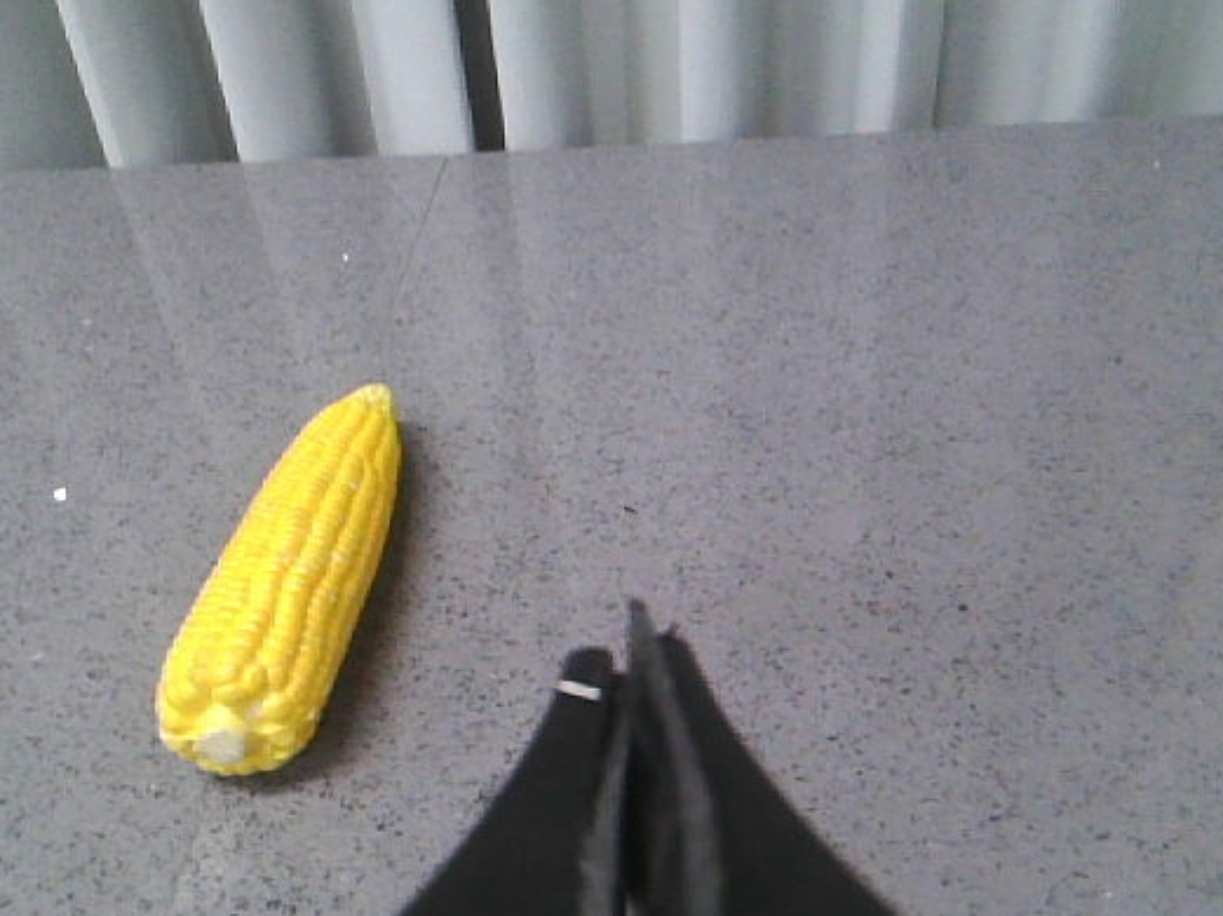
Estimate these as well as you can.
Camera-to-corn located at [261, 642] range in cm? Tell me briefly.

33.4cm or so.

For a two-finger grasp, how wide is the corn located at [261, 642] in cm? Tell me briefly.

roughly 4.7cm

